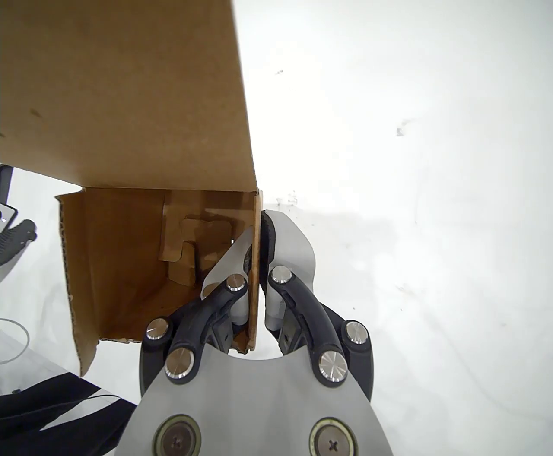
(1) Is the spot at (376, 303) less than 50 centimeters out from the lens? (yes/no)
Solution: yes
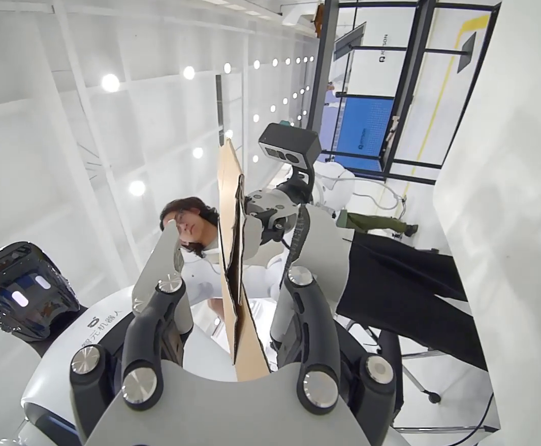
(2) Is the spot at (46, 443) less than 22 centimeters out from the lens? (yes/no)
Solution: no
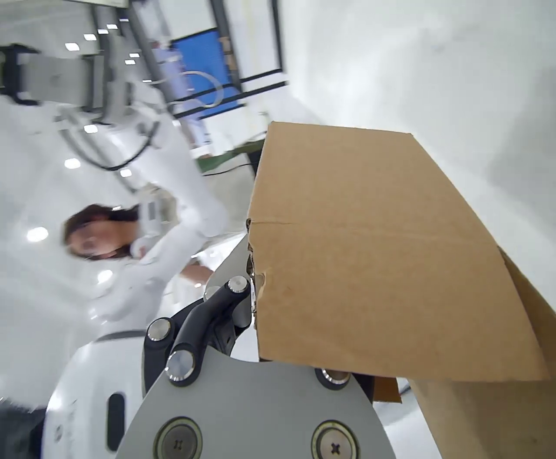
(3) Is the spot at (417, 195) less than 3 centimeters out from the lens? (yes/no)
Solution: no
